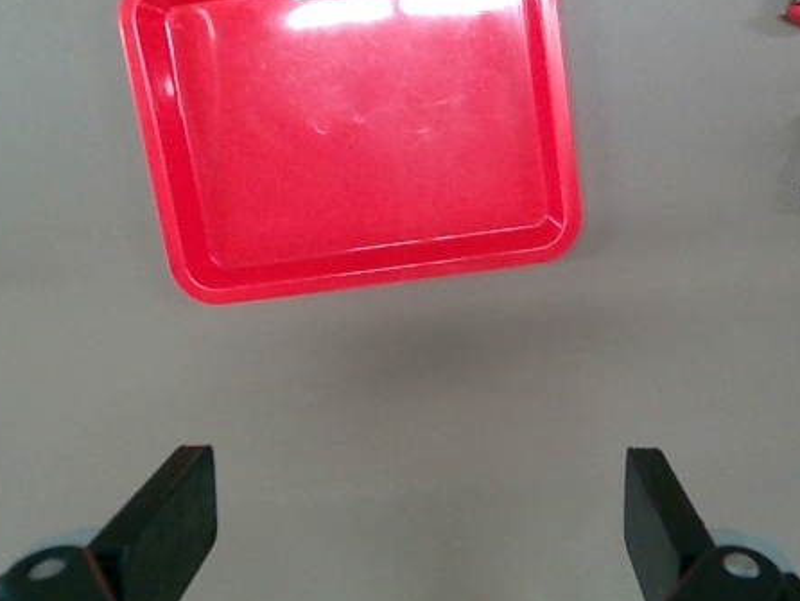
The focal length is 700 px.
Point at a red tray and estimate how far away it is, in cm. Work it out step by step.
Pixel: (356, 119)
Edges: (144, 142), (563, 85)
Apparent size = √((563 - 144)² + (142 - 85)²) = 423 px
Physical size ≈ 32.3 cm
Depth = focal length × physical size / apparent size = 700 × 32.3 / 423 = 53.5 cm
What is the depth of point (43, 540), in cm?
61.8
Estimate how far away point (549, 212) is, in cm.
56.4
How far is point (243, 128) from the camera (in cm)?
55.8
